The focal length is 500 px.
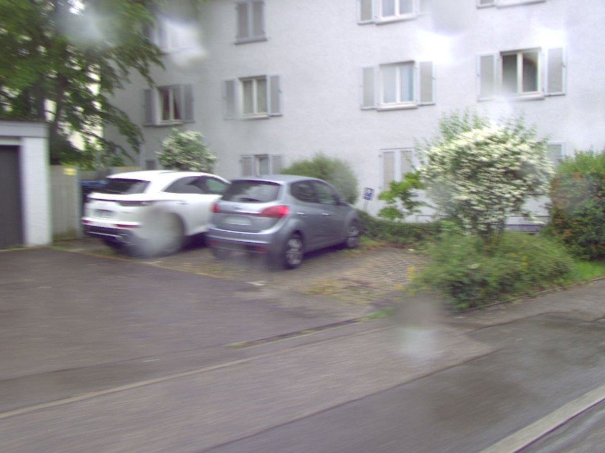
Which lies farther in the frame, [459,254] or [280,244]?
[280,244]

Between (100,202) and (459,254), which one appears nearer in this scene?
(459,254)

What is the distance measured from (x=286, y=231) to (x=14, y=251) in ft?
18.5

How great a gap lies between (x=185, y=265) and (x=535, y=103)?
11.7 metres

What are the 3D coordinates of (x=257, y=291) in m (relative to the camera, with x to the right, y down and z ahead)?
(-0.64, 0.90, 7.22)

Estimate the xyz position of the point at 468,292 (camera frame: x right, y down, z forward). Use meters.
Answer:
(2.24, 0.86, 6.88)

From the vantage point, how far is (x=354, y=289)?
7.47 metres

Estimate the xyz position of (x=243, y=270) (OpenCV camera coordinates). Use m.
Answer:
(-1.02, 0.72, 8.61)

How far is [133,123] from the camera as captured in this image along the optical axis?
20.3 meters

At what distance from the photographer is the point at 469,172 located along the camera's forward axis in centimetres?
817

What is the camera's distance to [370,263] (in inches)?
370

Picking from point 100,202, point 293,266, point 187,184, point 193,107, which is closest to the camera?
point 293,266

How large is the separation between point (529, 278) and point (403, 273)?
1.98 m

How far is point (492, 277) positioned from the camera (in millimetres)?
7215

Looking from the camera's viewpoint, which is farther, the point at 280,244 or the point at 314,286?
the point at 280,244

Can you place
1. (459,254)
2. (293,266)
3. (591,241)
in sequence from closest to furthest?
(459,254), (293,266), (591,241)

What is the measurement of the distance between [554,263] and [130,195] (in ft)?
25.5

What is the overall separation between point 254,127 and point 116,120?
16.1 feet

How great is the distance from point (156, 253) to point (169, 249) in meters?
0.31

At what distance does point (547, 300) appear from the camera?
25.7ft

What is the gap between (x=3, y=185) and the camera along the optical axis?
1044cm

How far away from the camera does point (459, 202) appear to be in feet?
27.1

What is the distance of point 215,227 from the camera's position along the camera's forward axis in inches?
360
